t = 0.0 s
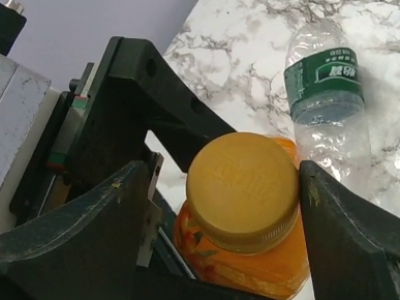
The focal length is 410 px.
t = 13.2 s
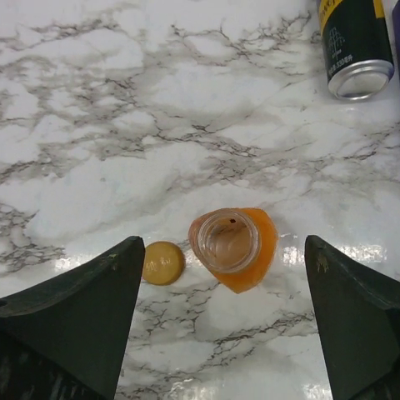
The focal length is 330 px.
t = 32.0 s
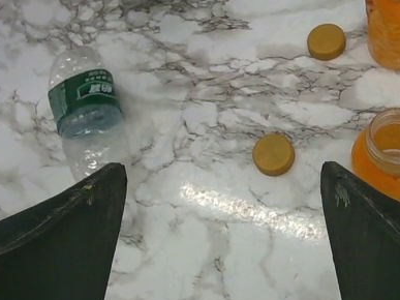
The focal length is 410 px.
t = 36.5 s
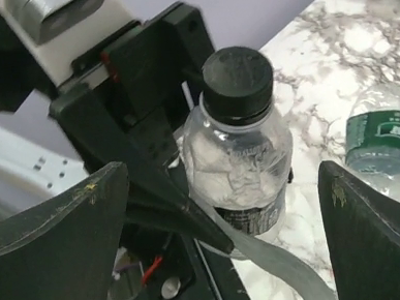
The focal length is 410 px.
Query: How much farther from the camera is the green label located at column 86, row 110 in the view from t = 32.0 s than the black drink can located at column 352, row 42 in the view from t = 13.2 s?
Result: 0.156 metres.
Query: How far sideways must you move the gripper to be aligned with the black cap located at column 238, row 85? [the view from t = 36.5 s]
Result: 0.006 metres to the right.
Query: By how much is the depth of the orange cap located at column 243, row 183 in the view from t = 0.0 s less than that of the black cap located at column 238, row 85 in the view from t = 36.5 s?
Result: 0.024 metres.
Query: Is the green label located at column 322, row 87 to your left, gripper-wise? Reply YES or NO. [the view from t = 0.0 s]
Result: NO.
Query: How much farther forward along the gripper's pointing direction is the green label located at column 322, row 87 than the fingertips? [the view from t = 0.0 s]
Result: 0.184 metres.
